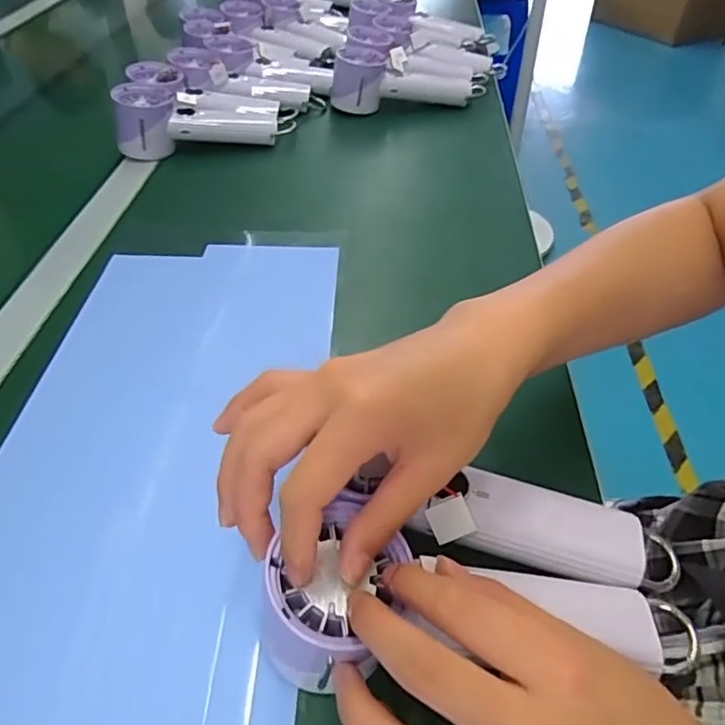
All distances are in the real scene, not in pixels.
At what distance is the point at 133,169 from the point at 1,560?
0.425 m

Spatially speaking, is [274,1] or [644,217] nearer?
[644,217]

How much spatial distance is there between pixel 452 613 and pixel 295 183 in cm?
50.1

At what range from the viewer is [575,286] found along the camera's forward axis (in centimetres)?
30.3

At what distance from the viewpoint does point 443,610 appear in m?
0.207

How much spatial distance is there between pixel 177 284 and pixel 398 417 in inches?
12.75

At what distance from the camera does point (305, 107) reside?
27.65 inches

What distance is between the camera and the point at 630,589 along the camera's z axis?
0.913ft

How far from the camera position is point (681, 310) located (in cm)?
34.8

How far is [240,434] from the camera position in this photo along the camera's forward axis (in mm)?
251

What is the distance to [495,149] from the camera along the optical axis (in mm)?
658

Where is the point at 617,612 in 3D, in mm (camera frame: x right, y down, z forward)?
(117, 114, 267)

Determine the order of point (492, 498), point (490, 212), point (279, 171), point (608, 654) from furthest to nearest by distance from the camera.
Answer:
point (279, 171)
point (490, 212)
point (492, 498)
point (608, 654)

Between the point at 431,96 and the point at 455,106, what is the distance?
3.4 centimetres

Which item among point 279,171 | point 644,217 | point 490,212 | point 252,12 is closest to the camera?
point 644,217

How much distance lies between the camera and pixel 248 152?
0.642 m

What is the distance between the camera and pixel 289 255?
506 millimetres

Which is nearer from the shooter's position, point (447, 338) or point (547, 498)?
point (447, 338)

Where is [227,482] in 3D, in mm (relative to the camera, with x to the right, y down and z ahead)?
(-61, 54, 255)

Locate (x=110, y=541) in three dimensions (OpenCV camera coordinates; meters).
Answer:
(-0.158, 0.112, 0.356)

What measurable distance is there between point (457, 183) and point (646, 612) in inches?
18.10

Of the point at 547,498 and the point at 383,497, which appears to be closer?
the point at 383,497

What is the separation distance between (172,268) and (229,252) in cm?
5.1
